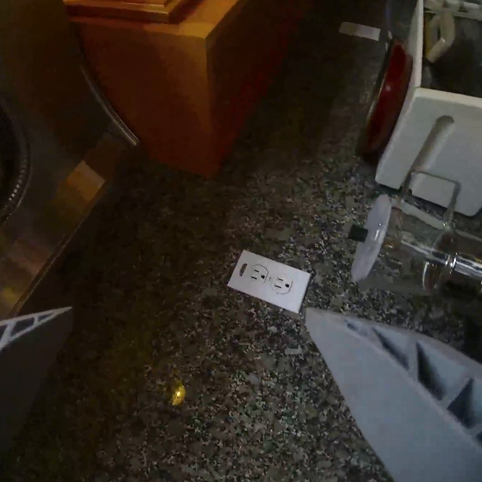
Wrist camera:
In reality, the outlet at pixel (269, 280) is 0.066 m wide.
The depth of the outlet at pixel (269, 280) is 0.533 m.
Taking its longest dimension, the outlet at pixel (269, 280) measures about 0.114 m.
